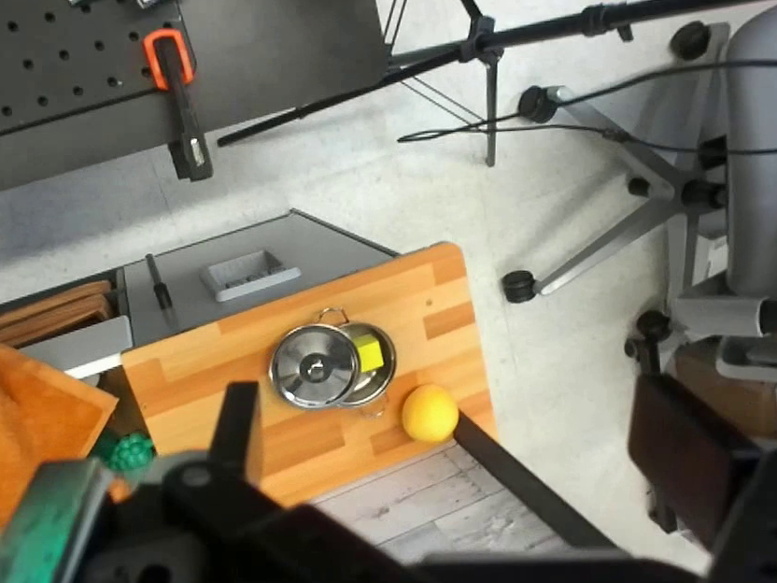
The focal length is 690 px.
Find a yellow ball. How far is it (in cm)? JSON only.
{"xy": [430, 414], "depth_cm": 76.7}
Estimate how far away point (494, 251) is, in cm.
139.2
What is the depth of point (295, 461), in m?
0.775
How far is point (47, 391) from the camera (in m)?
0.675
